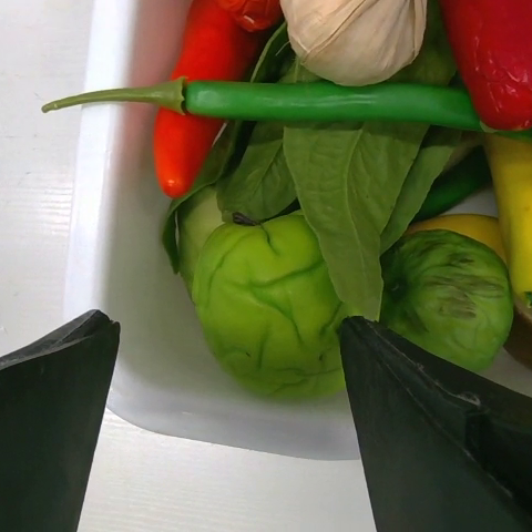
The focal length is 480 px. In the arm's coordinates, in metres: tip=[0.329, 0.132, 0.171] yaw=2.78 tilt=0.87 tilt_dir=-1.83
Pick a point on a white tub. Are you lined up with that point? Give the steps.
White tub: pixel (177, 398)
Going straight down, the gripper lands at: (230, 318)
Gap right in the picture ≈ -0.020 m
Gap up in the picture ≈ -0.031 m
Picture right, in the arm's axes = (cos(yaw), sin(yaw)) = (cos(2.78), sin(2.78)) = (-0.935, 0.354)
Picture up, in the arm's axes = (-sin(yaw), cos(yaw)) = (-0.354, -0.935)
Move = gap right × picture right + gap up × picture up = -0.020 × (-0.935, 0.354) + (-0.031) × (-0.354, -0.935) = (0.030, 0.022) m
New position = tip + move = (0.329, 0.132) + (0.030, 0.022) = (0.359, 0.154) m
Distance to move = √(0.030² + 0.022²) = 0.037 m
Lined up (within 0.02 m)? 0.037 ≥ 0.02, so no
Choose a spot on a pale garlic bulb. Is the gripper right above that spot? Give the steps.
Pale garlic bulb: pixel (357, 38)
Going straight down, the gripper lands at: (230, 318)
Gap right in the picture ≈ 0.038 m
Gap up in the picture ≈ 0.086 m
Picture right, in the arm's axes = (cos(yaw), sin(yaw)) = (cos(2.78), sin(2.78)) = (-0.935, 0.354)
Picture up, in the arm's axes = (-sin(yaw), cos(yaw)) = (-0.354, -0.935)
Move = gap right × picture right + gap up × picture up = 0.038 × (-0.935, 0.354) + 0.086 × (-0.354, -0.935) = (-0.066, -0.067) m
New position = tip + move = (0.329, 0.132) + (-0.066, -0.067) = (0.263, 0.065) m
Distance to move = √((-0.066)² + (-0.067)²) = 0.094 m
Lined up (within 0.02 m)? 0.094 ≥ 0.02, so no
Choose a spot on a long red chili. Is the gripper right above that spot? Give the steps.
Long red chili: pixel (503, 38)
Going straight down, the gripper lands at: (230, 318)
Gap right in the picture ≈ 0.086 m
Gap up in the picture ≈ 0.090 m
Picture right, in the arm's axes = (cos(yaw), sin(yaw)) = (cos(2.78), sin(2.78)) = (-0.935, 0.354)
Picture up, in the arm's axes = (-sin(yaw), cos(yaw)) = (-0.354, -0.935)
Move = gap right × picture right + gap up × picture up = 0.086 × (-0.935, 0.354) + 0.090 × (-0.354, -0.935) = (-0.112, -0.054) m
New position = tip + move = (0.329, 0.132) + (-0.112, -0.054) = (0.217, 0.078) m
Distance to move = √((-0.112)² + (-0.054)²) = 0.124 m
Lined up (within 0.02 m)? 0.124 ≥ 0.02, so no
